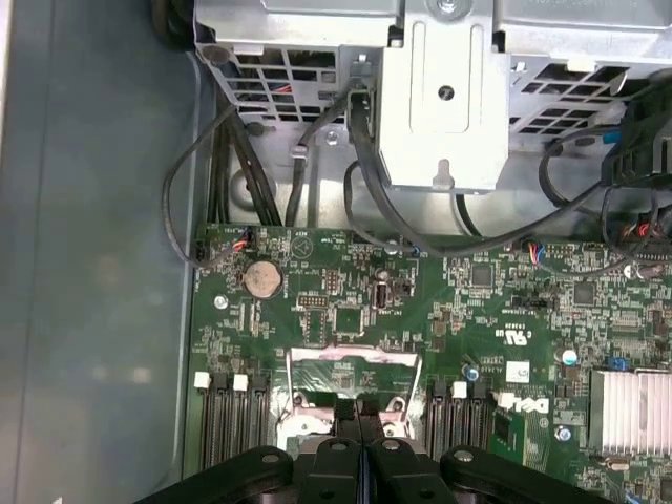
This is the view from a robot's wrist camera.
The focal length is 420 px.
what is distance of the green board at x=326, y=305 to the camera 9.2 inches
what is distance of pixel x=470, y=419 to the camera 8.9 inches
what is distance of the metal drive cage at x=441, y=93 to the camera 6.2 inches
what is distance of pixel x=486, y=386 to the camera 9.1 inches
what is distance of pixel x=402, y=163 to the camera 6.1 inches
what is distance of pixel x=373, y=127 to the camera 6.7 inches
